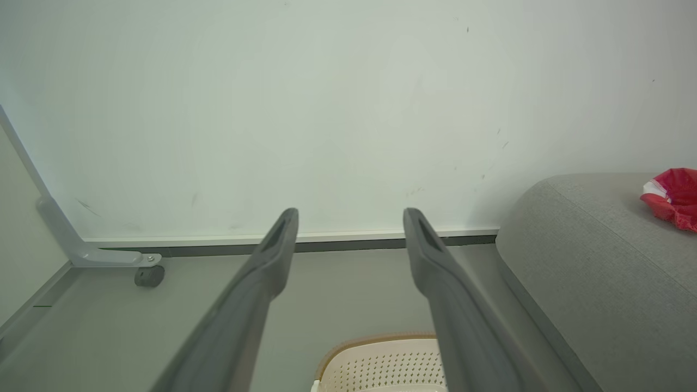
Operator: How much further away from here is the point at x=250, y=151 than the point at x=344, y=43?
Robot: 89 mm
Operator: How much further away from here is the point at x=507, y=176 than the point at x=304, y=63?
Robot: 203 mm
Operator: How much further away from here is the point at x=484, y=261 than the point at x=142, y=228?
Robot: 110 mm
